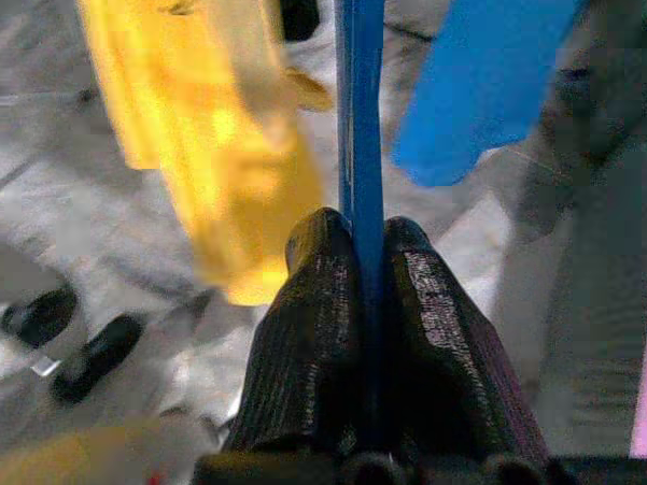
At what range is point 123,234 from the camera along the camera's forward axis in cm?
88.9

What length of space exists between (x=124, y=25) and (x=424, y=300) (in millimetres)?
281

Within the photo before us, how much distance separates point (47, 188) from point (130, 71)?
0.79 meters

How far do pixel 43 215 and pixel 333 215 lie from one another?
39.23 inches

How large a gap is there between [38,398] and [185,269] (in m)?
0.33

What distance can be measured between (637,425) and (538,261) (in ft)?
1.71

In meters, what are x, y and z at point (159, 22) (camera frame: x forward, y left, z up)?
(0.254, 0.098, 0.132)

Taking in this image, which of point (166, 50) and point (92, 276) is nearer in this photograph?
point (166, 50)

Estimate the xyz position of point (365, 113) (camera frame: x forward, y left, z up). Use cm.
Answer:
(7.4, -0.7, 2.3)

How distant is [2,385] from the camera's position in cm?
75.7

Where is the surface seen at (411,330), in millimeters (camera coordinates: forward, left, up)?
(61, -13, -12)

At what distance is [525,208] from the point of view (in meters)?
0.97

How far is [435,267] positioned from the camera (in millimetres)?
71

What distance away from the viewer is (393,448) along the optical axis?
66 millimetres

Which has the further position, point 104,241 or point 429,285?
point 104,241

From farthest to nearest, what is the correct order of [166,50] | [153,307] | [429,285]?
1. [153,307]
2. [166,50]
3. [429,285]

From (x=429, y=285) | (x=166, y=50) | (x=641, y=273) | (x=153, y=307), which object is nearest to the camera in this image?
(x=429, y=285)

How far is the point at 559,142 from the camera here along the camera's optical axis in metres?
1.07

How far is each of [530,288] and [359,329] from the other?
93.4cm

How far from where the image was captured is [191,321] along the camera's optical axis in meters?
0.82

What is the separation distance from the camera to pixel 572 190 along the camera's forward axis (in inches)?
39.29

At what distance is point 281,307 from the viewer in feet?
0.21
